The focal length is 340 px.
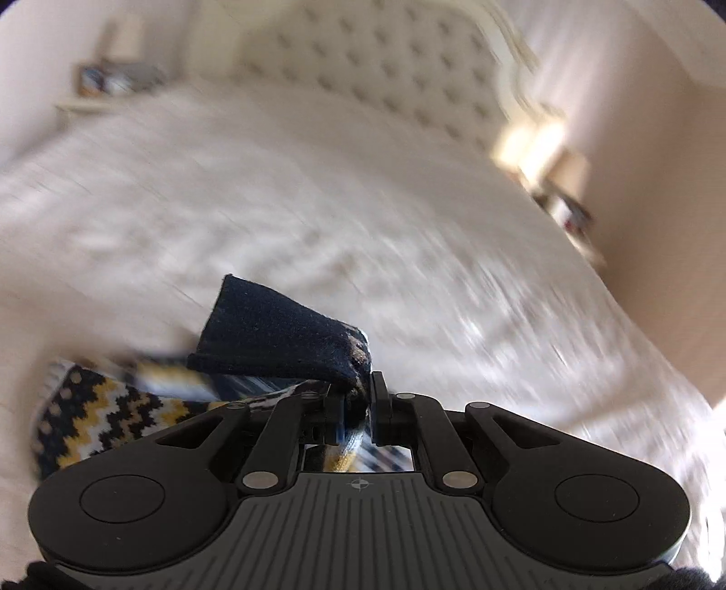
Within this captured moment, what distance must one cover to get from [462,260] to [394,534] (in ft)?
2.011

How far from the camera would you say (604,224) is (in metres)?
1.694

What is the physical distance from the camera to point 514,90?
1.236 metres

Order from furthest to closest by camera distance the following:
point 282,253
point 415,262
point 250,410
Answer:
point 415,262 → point 282,253 → point 250,410

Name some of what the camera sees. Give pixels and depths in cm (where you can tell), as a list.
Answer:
- tufted headboard [377,77]: 120.0 cm
- patterned sleeve [100,418]: 18.6 cm
- lit lamp [536,145]: 140.3 cm
- nightstand [92,104]

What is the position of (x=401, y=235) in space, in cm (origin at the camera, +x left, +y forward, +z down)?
(-7.3, 60.0, -12.4)

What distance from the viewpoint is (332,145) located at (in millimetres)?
865

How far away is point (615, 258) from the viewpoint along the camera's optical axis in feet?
5.845

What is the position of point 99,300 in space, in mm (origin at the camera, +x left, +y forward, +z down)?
(263, 264, -3)

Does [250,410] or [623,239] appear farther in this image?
[623,239]

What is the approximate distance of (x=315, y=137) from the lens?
870mm

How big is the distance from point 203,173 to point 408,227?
1.308ft

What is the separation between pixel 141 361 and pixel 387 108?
1411 mm

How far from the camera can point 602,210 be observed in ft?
5.381

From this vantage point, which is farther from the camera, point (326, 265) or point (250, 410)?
point (326, 265)

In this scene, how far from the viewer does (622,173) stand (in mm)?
1498

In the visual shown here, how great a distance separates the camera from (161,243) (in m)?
0.359

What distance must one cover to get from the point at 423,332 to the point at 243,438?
1.153 feet
